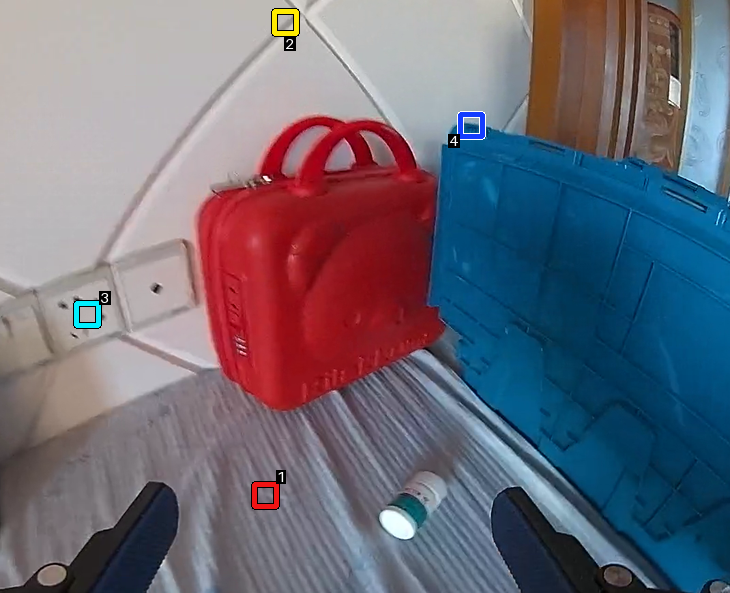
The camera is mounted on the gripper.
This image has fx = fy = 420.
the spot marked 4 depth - 34.6 centimetres
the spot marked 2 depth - 38.8 centimetres
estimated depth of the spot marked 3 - 35.2 centimetres
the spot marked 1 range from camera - 33.1 centimetres
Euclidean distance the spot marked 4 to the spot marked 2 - 23.6 centimetres
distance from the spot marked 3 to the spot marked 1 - 25.2 centimetres
